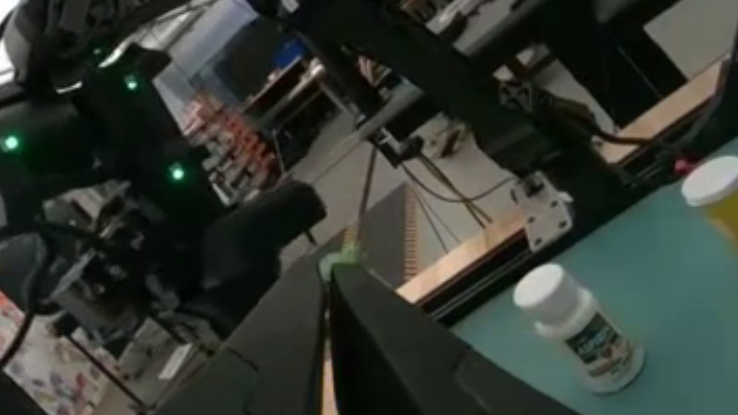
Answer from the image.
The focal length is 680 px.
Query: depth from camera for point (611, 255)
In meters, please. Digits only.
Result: 0.662
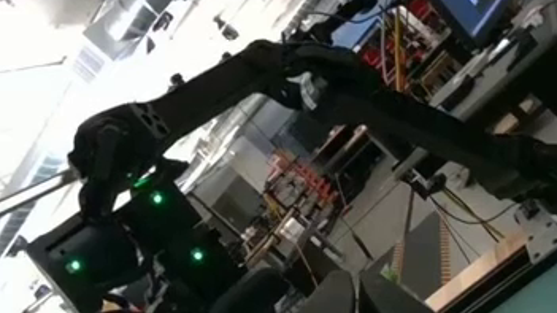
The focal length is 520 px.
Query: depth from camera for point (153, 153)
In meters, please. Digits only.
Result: 0.462
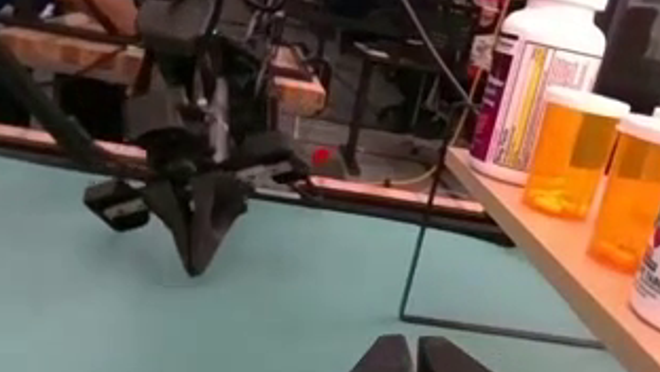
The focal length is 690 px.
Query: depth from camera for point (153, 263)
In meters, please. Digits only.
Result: 0.587
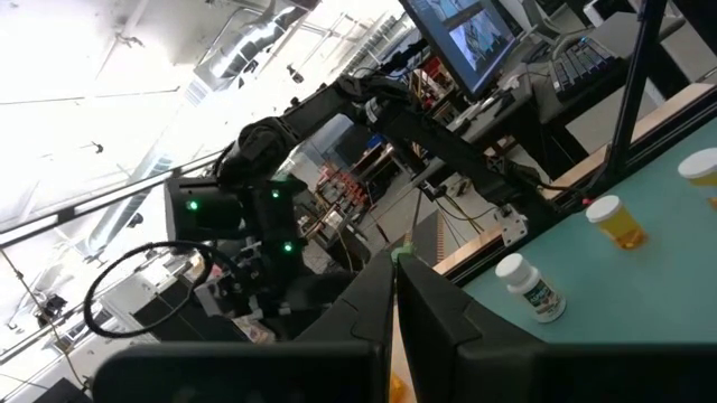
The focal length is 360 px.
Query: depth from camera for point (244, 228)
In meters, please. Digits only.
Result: 0.382
